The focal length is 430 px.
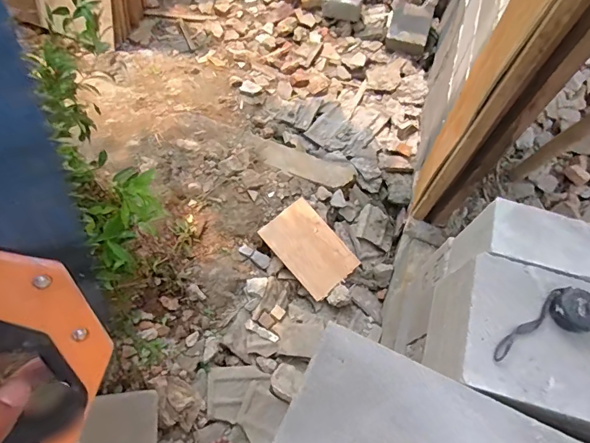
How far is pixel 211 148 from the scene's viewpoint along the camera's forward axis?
1745 millimetres

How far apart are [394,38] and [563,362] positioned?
1.905 meters

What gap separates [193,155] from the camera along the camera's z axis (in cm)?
169.9

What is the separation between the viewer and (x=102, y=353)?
281mm

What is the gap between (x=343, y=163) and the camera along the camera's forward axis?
1.844 meters

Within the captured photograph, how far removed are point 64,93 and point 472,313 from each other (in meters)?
0.709

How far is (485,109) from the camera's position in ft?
3.229

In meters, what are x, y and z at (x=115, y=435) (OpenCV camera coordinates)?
(-0.474, 0.567, 1.157)

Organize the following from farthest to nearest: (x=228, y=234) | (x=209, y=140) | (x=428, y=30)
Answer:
(x=428, y=30), (x=209, y=140), (x=228, y=234)

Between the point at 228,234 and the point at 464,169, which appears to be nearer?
the point at 464,169

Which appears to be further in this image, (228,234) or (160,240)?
(228,234)

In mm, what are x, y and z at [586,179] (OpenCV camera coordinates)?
(1192, -173, 1678)

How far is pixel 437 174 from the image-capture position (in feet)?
4.202

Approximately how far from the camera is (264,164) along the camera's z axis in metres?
1.760

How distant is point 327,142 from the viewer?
190.4 centimetres

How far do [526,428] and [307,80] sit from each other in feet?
6.071

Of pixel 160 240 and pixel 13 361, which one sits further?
pixel 160 240

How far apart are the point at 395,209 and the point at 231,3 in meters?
1.532

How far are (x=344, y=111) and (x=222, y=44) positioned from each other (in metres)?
0.770

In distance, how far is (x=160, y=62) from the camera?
6.822 feet

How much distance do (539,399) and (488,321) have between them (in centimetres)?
11.5

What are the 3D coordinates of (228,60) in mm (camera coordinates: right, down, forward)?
(-327, -800, 2144)

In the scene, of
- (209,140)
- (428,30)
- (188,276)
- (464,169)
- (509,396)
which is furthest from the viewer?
(428,30)
